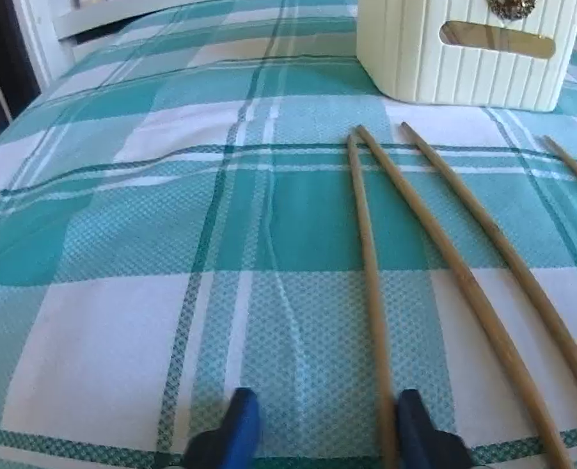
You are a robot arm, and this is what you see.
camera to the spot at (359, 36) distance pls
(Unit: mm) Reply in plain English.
In this image, the depth of the spot at (359, 36) is roughly 315 mm.
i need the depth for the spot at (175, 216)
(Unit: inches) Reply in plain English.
From the lens, the spot at (175, 216) is about 7.5 in away.
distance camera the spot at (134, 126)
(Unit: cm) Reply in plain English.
In this image, the depth of the spot at (134, 126) is roughly 27.2 cm.
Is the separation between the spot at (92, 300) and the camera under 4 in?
No
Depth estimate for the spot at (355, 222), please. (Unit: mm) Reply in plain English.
The range from the camera to the spot at (355, 222) is 178 mm.
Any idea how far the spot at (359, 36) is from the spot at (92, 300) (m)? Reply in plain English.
The segment joining the spot at (359, 36) and the spot at (92, 300) has a length of 0.294 m.
